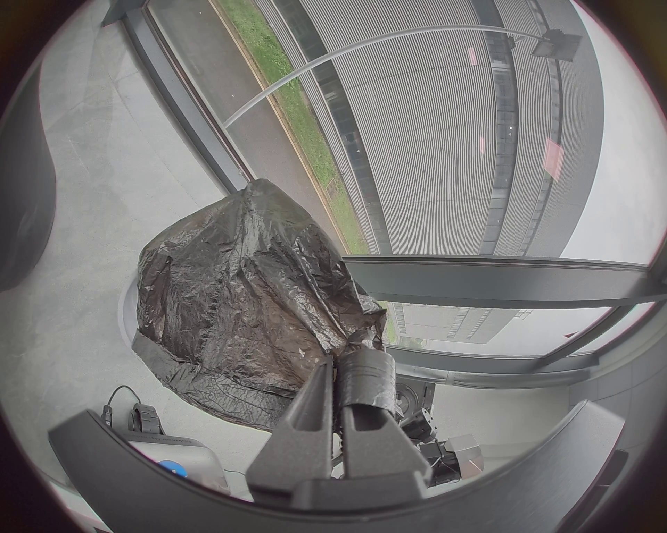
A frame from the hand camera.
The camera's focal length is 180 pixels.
how far away is the spot at pixel (x=420, y=301) from the camera in this shot
Answer in cm.
58.7 centimetres.

What's the z-distance of the spot at pixel (x=304, y=102) from the camera (cm)?
37.8 centimetres.

quick q: the spot at pixel (x=406, y=360) under 100 centimetres from the cam? Reply YES or NO.
NO.

How far apart are the spot at pixel (x=413, y=377) and the spot at pixel (x=420, y=301) in real space, point to point (cm)?
178.0 centimetres.

